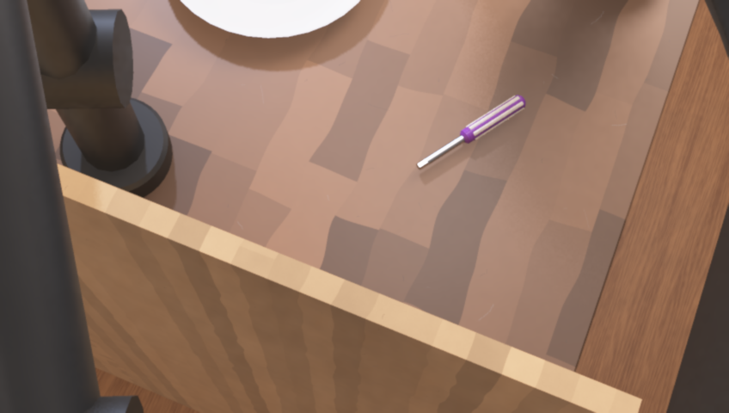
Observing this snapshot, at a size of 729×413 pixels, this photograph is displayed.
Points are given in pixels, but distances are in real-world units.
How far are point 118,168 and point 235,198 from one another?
0.377 ft

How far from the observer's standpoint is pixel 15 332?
516 mm

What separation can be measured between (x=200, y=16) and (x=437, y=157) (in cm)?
28.4

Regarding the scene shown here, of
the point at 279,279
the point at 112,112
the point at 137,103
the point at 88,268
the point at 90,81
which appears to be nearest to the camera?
the point at 279,279

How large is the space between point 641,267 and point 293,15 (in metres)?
1.017

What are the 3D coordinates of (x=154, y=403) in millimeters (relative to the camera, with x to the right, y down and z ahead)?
(-362, 339, 1700)

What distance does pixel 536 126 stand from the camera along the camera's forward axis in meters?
1.004

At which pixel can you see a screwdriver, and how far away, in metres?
[479,127], 0.985 metres

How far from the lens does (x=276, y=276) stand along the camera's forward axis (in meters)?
0.679

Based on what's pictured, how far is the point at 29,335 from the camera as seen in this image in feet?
1.696

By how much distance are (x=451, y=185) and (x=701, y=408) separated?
2.496 ft

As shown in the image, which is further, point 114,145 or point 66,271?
point 114,145

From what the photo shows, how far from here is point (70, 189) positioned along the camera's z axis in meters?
0.698

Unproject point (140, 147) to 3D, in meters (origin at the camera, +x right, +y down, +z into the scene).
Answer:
(-0.213, -0.056, 0.939)

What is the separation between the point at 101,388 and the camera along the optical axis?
170.7cm

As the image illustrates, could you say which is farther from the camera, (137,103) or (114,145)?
(137,103)

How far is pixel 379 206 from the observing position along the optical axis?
3.182ft

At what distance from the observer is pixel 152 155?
946 mm
